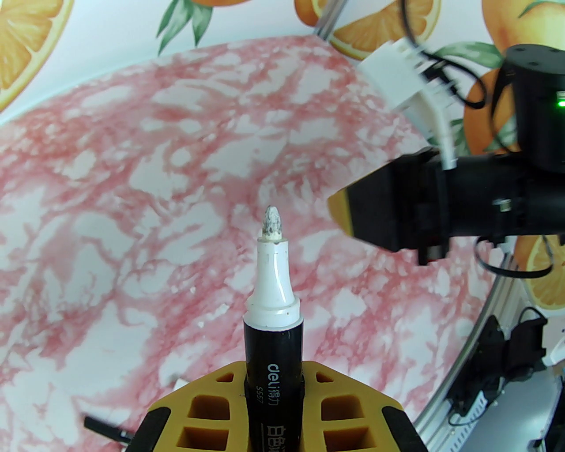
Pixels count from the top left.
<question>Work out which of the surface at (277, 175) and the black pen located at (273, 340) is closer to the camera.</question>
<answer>The black pen located at (273, 340).</answer>
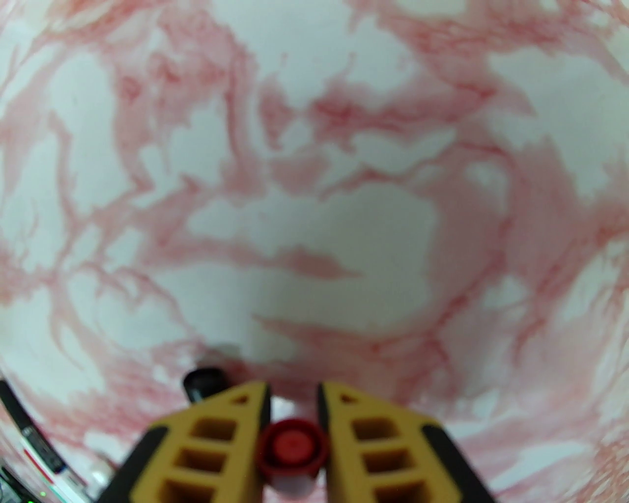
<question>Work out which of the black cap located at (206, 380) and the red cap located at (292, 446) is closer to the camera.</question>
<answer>The red cap.</answer>
